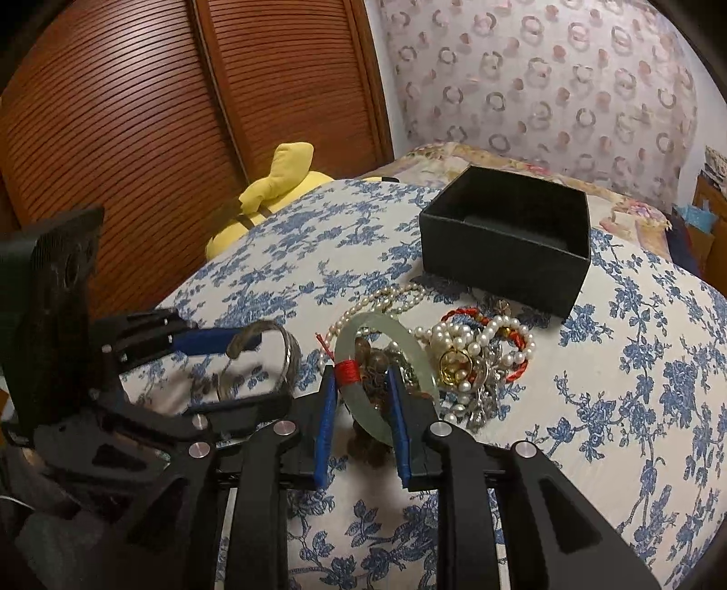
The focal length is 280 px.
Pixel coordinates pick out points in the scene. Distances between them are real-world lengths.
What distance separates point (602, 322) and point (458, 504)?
200 mm

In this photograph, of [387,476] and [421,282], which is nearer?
[387,476]

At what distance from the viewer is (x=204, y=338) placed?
157mm

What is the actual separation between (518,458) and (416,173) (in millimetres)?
1143

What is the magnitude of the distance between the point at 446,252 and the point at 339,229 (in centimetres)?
15.3

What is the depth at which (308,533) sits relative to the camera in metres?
0.11

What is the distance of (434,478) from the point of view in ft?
0.21

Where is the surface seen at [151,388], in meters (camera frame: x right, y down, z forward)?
(-0.198, 0.078, 0.200)

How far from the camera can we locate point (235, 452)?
69mm

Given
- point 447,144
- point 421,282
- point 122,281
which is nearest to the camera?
point 421,282

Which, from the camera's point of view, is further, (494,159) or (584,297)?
(494,159)

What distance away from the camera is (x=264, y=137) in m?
0.77

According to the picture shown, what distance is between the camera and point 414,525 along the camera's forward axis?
10.7cm

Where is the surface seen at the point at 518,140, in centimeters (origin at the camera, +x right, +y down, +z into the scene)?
(108.7, -115.5, 146.5)

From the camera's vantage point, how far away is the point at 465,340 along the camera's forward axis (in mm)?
156

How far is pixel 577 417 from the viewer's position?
121 millimetres

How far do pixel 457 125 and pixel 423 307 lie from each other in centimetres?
209.6
